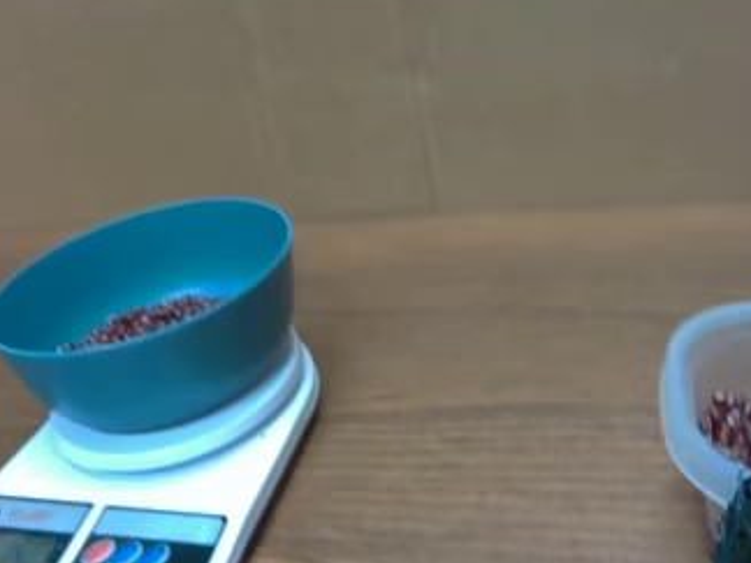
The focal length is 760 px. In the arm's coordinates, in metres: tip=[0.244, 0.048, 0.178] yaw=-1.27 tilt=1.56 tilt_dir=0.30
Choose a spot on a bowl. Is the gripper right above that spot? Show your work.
Bowl: pixel (184, 369)
Spot straight below the gripper: below the picture
Gap right in the picture ≈ -0.106 m
Gap up in the picture ≈ 0.221 m
Picture right, in the arm's axes = (cos(yaw), sin(yaw)) = (cos(-1.27), sin(-1.27)) = (0.296, -0.955)
Picture up, in the arm's axes = (-sin(yaw), cos(yaw)) = (0.955, 0.296)
Move = gap right × picture right + gap up × picture up = -0.106 × (0.296, -0.955) + 0.221 × (0.955, 0.296) = (0.180, 0.167) m
Goal = tip + move = (0.244, 0.048) + (0.180, 0.167) = (0.424, 0.215) m
Length of the move = √(0.180² + 0.167²) = 0.246 m
Lined up (within 0.02 m)? 0.246 ≥ 0.02, so no
